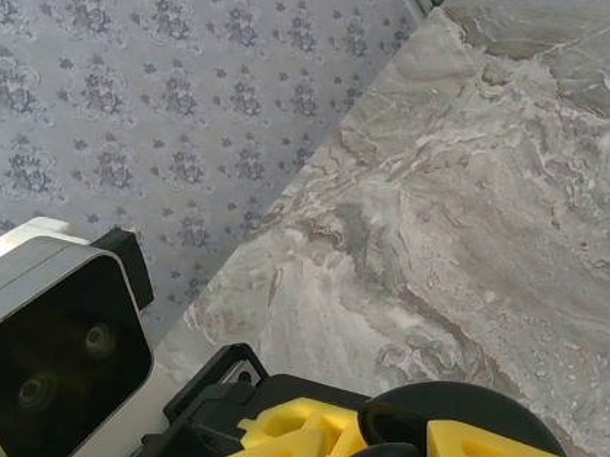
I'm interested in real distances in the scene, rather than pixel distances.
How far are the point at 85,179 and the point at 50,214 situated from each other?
2.09 inches

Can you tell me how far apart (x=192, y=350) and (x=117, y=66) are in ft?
1.07

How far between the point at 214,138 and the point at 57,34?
0.20 meters

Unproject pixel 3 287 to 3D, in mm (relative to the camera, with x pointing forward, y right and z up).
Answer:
(129, -64, -13)

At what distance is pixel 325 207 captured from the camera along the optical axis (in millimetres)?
671

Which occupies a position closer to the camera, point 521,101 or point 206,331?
point 521,101

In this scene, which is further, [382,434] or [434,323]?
[434,323]

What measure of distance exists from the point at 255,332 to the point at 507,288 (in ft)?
0.93

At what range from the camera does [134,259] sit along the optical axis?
0.536 ft

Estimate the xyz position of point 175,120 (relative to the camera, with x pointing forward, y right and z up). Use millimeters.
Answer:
(695, -151, 128)

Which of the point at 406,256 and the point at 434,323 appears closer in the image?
the point at 434,323

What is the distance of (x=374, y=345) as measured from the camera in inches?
19.79

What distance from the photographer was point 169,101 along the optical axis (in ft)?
2.25

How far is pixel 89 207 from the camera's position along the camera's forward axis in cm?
67.6

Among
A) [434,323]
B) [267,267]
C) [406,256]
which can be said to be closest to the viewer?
[434,323]

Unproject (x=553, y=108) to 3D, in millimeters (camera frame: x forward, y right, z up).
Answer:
(530, 242, 117)

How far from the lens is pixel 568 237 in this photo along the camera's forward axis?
439mm

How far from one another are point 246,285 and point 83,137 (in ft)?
0.79

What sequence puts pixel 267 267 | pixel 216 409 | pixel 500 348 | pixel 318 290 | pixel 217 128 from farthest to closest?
1. pixel 217 128
2. pixel 267 267
3. pixel 318 290
4. pixel 500 348
5. pixel 216 409

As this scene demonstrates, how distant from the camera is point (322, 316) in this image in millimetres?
567

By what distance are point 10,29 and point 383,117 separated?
0.41 m

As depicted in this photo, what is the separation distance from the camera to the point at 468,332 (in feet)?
1.47

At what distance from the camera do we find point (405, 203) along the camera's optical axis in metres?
0.59
